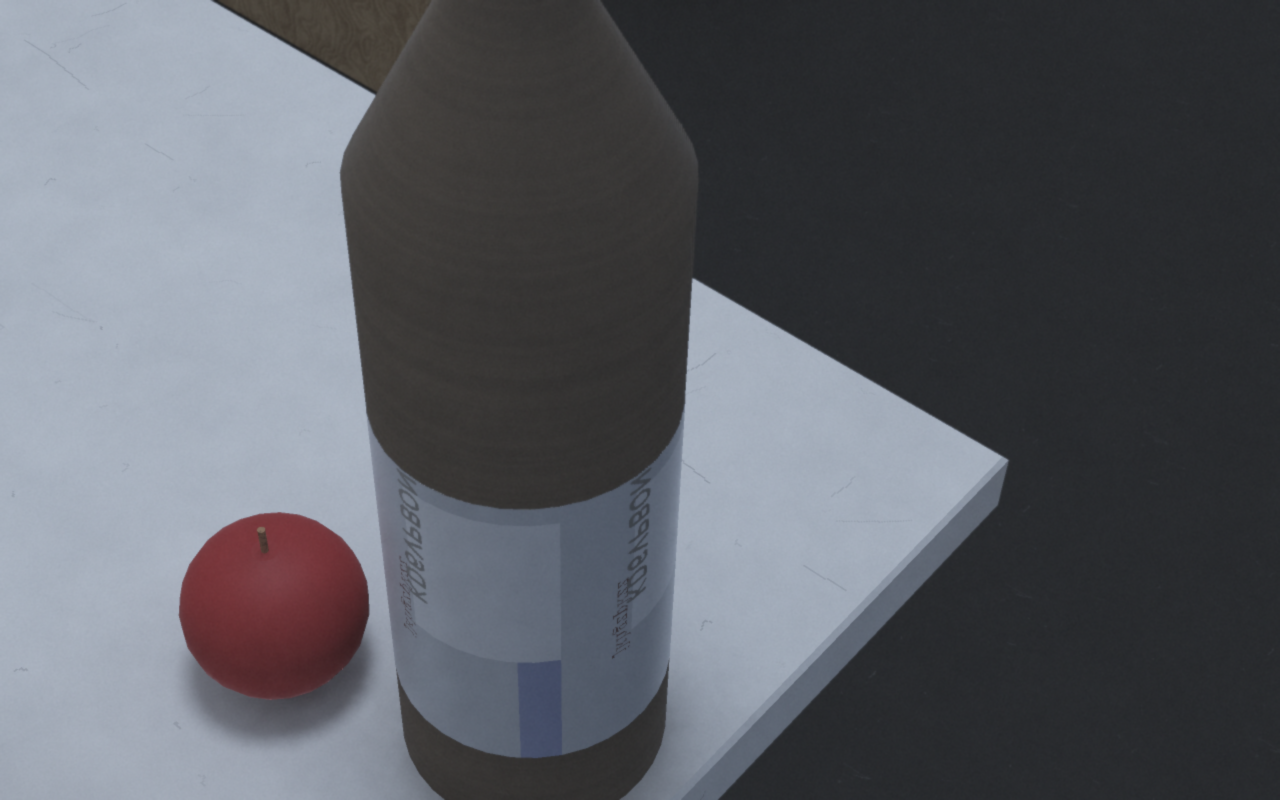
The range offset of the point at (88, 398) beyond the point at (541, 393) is 26.8 centimetres.
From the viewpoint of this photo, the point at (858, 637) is 67.7 centimetres away.
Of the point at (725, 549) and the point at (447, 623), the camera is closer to the point at (447, 623).
